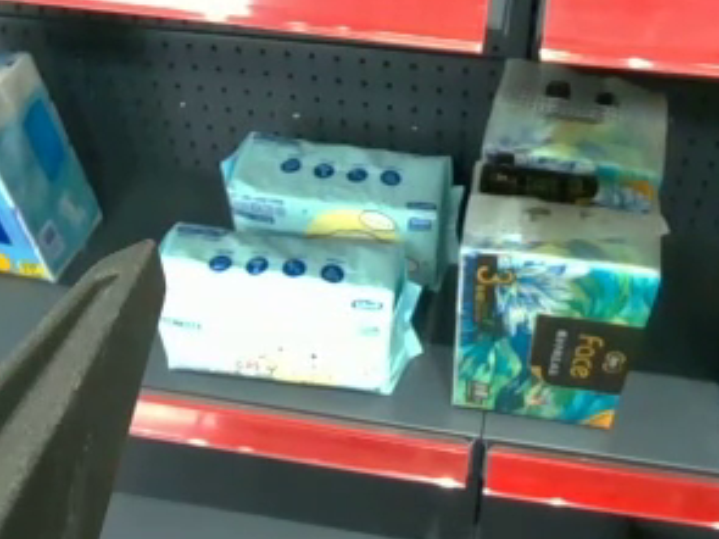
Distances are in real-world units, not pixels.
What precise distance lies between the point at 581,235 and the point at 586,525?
0.547m

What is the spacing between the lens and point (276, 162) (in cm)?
73.3

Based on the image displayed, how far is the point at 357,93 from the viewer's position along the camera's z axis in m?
0.757

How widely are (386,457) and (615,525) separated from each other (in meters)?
0.436

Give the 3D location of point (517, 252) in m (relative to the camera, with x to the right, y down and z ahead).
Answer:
(0.104, -0.011, 0.514)

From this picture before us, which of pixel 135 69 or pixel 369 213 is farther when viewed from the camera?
pixel 135 69

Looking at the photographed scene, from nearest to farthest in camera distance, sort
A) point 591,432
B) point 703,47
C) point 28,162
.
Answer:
1. point 703,47
2. point 591,432
3. point 28,162

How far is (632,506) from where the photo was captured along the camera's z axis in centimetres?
61.2

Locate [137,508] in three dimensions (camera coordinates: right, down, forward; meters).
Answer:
(-0.275, 0.300, 1.013)

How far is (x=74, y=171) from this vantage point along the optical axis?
0.780 metres

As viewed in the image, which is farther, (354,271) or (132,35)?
(132,35)

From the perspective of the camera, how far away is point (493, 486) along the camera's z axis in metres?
0.637

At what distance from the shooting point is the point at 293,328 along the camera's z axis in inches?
24.50

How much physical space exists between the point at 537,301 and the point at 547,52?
0.739 ft

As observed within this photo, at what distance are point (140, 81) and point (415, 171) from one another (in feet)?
0.959

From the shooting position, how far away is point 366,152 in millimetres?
742

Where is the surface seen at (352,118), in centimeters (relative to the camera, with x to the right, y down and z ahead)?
(-0.5, -14.4, 77.6)

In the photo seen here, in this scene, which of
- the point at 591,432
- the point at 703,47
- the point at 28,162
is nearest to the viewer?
the point at 703,47

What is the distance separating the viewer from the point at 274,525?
0.980 metres

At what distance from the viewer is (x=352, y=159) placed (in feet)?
2.402

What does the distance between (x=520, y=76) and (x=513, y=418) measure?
276 mm

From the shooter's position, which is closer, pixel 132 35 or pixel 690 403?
pixel 690 403

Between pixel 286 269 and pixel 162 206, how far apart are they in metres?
0.252
